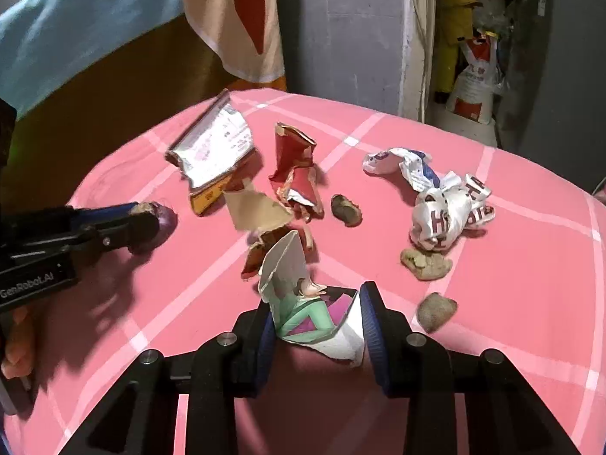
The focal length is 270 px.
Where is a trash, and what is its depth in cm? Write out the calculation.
Location: (345, 209)
Edges: (331, 198), (360, 222)
Apparent size = √((360 - 331)² + (222 - 198)²) = 38 px
Actual size ≈ 2.3 cm
Depth = focal length × actual size / apparent size = 270 × 2.3 / 38 = 16.3 cm
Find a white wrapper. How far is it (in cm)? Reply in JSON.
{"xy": [453, 207], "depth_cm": 12.6}
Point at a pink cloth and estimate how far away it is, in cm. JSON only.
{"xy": [532, 287], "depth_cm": 10.7}
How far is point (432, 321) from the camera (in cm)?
10.6
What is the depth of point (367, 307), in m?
0.102
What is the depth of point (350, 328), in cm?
11.1
